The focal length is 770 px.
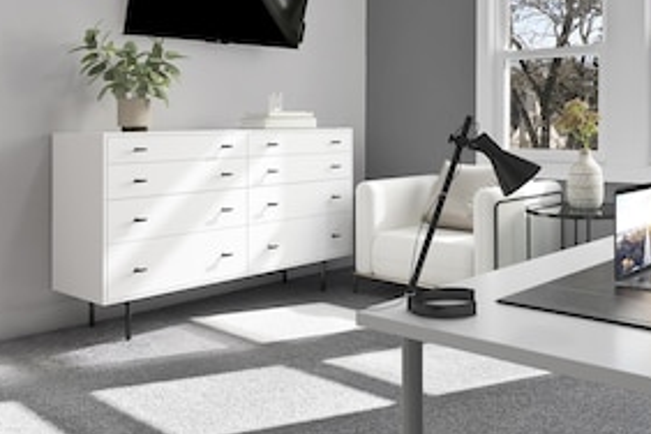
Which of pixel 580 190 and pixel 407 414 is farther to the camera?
pixel 580 190

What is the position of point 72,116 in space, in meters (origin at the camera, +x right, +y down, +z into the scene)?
(-1.36, -0.55, 4.18)

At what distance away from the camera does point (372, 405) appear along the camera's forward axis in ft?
9.90

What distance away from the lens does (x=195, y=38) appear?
4.56 metres

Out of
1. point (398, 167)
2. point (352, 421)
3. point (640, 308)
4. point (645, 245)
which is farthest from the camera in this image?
point (398, 167)

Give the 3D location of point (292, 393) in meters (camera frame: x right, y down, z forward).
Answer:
(-0.13, 0.69, 3.17)

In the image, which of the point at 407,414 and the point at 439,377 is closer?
the point at 407,414

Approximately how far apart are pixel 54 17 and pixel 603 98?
3.19m

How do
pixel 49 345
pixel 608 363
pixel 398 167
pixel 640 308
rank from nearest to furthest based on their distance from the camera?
pixel 608 363 < pixel 640 308 < pixel 49 345 < pixel 398 167

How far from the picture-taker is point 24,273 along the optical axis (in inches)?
161

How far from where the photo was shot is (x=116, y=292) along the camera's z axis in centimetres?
383

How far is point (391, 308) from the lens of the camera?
158 centimetres

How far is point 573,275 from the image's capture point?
1.80 metres

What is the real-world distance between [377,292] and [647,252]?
3248mm

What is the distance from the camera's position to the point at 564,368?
4.11 ft

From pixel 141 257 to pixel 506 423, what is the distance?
197 centimetres

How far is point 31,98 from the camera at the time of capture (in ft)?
13.2

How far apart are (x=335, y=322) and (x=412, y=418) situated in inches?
106

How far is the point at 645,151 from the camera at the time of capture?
4.39 metres

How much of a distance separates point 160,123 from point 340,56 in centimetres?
165

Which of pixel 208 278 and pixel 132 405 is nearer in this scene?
pixel 132 405

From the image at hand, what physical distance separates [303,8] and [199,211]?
178 centimetres

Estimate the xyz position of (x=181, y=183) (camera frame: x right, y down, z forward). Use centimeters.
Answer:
(-74, -18, 401)
